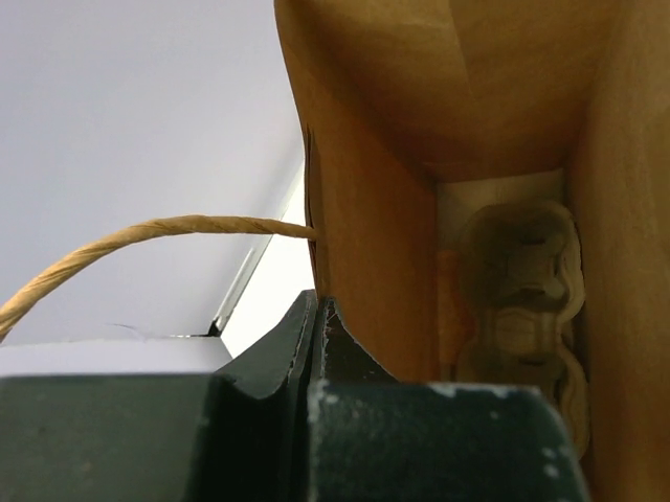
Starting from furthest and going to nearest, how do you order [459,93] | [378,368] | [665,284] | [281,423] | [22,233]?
[22,233] > [459,93] > [665,284] > [378,368] > [281,423]

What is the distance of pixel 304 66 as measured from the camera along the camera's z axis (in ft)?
0.516

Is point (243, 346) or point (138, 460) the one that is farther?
point (243, 346)

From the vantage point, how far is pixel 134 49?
461mm

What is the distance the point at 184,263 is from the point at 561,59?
0.632 meters

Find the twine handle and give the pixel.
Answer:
(126, 236)

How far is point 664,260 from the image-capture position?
139mm

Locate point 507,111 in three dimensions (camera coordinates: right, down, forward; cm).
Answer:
(8.7, -7.2, 20.5)

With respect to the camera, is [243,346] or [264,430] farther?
[243,346]

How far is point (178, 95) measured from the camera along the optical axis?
1.709 feet

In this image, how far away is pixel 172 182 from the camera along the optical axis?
588 mm

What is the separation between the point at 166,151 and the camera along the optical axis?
55.6cm

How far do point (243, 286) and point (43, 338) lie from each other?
1.046ft

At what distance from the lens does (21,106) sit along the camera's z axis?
43.1 cm

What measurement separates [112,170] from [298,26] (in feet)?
1.516

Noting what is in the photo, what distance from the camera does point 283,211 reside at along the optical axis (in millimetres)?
717

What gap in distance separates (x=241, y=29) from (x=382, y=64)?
41.3cm

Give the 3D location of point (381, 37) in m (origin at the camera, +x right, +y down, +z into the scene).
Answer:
(0.020, -0.090, 0.169)
